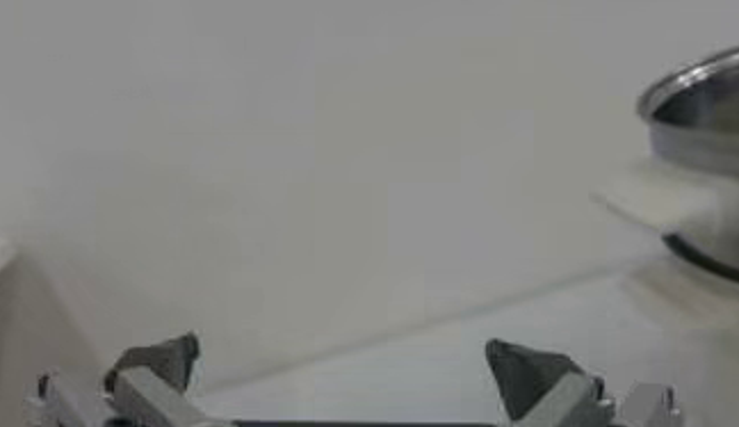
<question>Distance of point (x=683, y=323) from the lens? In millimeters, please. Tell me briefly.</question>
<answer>Looking through the camera, point (x=683, y=323) is about 385mm away.</answer>
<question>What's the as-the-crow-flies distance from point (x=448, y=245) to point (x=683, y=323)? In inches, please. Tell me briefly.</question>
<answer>The vector from point (x=448, y=245) to point (x=683, y=323) has a length of 14.3in.</answer>
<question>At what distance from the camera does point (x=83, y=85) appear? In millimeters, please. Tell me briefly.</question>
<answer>Point (x=83, y=85) has a depth from the camera of 655mm.</answer>
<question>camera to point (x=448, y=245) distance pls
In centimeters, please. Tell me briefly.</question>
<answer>Point (x=448, y=245) is at a depth of 74.0cm.</answer>
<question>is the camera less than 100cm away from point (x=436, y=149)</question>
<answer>Yes.</answer>
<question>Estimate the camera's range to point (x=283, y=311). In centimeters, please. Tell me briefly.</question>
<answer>From the lens, point (x=283, y=311) is about 73.8cm away.</answer>
